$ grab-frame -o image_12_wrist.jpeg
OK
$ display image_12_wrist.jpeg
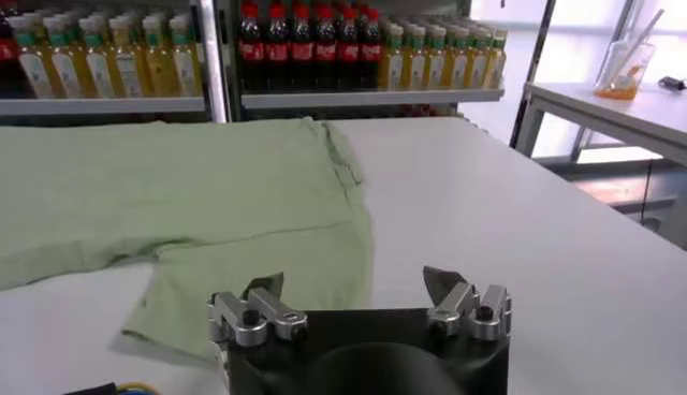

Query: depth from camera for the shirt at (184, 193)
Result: Maybe 405 millimetres.
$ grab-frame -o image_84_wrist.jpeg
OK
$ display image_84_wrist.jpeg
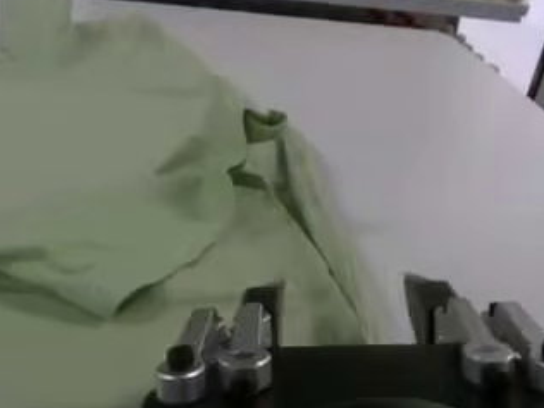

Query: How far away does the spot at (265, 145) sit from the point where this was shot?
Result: Somewhere near 386 millimetres.
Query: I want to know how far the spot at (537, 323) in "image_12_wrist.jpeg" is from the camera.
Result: Approximately 260 millimetres.
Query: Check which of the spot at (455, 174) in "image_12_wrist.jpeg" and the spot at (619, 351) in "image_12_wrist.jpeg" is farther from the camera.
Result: It would be the spot at (455, 174) in "image_12_wrist.jpeg".
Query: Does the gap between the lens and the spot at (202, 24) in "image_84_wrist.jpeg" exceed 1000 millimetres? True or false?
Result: False
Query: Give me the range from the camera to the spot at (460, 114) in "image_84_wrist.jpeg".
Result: 489 millimetres.
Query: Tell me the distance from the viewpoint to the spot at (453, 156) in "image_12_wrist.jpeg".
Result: Estimated at 539 millimetres.
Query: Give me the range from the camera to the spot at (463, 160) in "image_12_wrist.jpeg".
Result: Close to 528 millimetres.
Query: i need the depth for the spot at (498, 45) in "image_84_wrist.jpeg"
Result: 1811 millimetres.
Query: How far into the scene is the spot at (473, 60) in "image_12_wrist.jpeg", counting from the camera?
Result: It's roughly 1160 millimetres from the lens.
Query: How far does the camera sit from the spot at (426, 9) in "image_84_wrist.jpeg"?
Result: The spot at (426, 9) in "image_84_wrist.jpeg" sits about 1154 millimetres away.
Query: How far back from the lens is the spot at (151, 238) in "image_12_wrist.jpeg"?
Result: About 326 millimetres from the camera.
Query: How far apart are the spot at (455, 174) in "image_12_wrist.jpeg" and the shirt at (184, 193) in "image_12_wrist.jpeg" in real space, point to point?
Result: approx 343 millimetres
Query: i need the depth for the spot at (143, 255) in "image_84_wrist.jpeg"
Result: Close to 280 millimetres.
